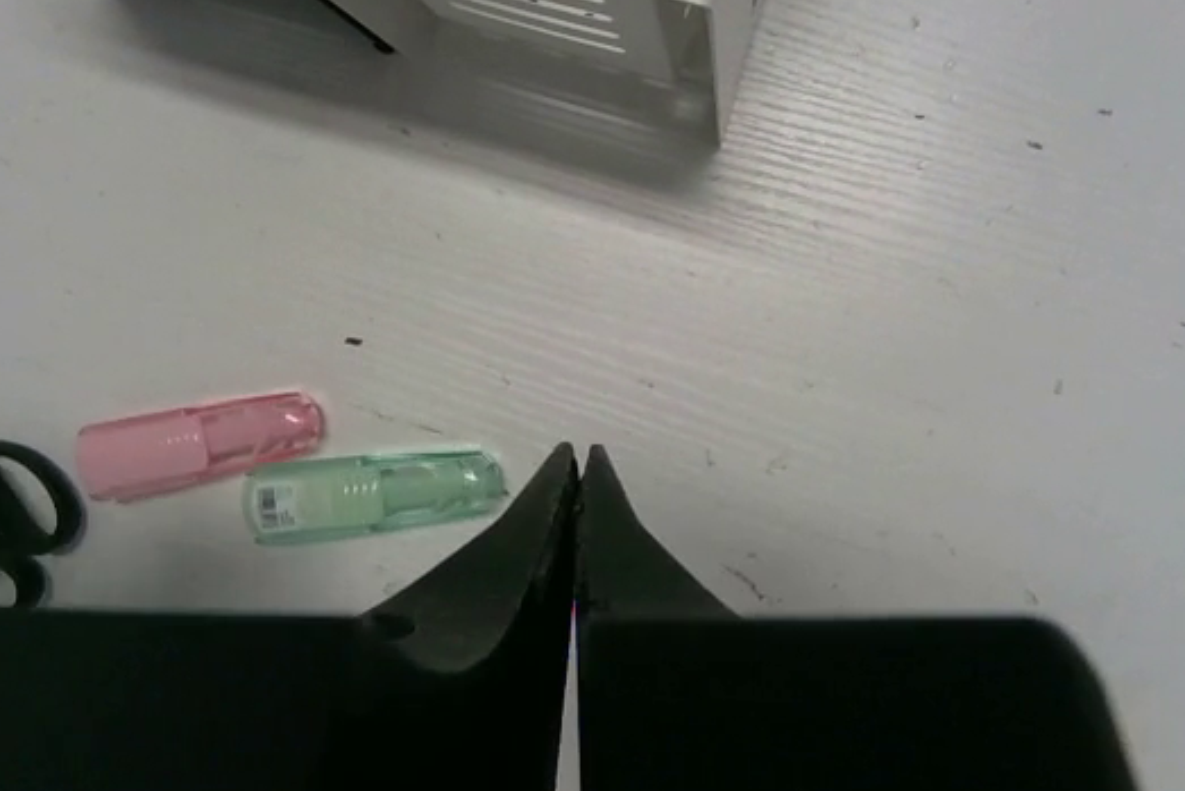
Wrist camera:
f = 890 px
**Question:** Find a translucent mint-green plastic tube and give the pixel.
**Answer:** (377, 490)

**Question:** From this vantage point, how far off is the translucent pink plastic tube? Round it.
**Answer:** 29cm

